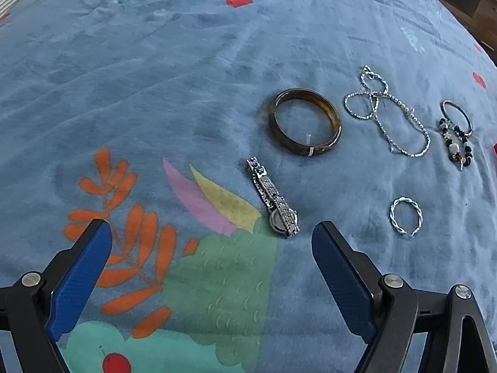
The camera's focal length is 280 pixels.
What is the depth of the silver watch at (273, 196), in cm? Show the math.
Physical span: about 6.5 cm
Endpoints: (261, 164), (290, 236)
Span in the image = sqrt((290 - 261)^2 + (236 - 164)^2) = 78 px
Depth = focal length * physical span / span in the image = 280 * 6.5 / 78 = 23.3 cm
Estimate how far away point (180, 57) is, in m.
0.304
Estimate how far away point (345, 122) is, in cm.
26.3
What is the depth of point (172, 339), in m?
0.156
